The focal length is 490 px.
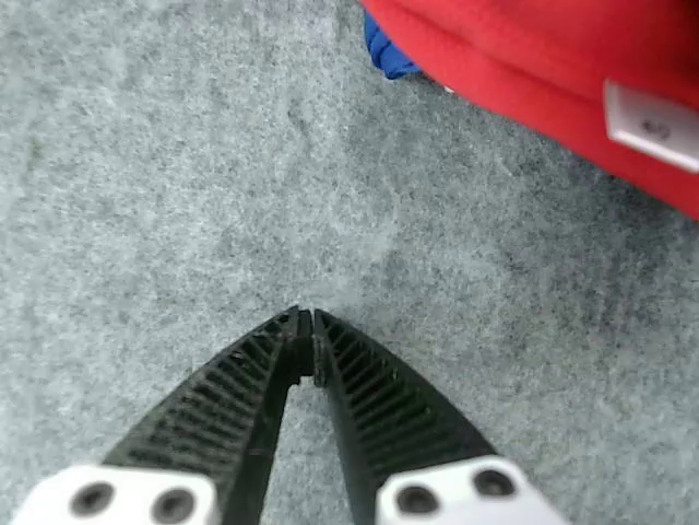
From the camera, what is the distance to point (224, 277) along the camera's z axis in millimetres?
166

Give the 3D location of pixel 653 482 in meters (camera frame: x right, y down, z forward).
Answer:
(0.106, 0.076, 0.170)

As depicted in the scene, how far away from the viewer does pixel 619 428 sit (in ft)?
0.556

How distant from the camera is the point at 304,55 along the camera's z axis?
0.167m

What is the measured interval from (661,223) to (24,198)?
0.213 m

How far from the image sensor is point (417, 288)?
0.552 ft

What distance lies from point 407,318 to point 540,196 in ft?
0.201

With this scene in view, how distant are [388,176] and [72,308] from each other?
4.47 inches

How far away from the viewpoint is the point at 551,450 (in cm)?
16.9

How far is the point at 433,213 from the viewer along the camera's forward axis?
0.169 meters

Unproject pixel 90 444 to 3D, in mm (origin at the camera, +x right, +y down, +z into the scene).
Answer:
(-83, 60, 163)

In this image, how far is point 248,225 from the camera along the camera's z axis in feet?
0.541

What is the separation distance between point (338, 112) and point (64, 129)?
0.091m

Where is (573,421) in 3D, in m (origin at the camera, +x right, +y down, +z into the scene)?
(0.078, 0.055, 0.169)

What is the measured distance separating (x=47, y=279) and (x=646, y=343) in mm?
201

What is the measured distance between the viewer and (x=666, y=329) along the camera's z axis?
0.169m

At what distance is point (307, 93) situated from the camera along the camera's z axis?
0.548 ft

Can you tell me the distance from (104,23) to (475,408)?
18.0cm
